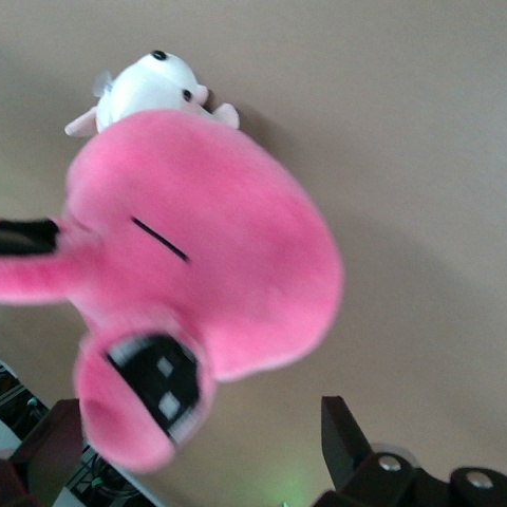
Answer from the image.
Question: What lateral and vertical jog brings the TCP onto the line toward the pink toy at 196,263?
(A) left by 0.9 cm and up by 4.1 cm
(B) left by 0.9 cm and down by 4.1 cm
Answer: (A)

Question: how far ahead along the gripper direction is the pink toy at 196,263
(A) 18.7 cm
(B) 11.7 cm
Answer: (B)

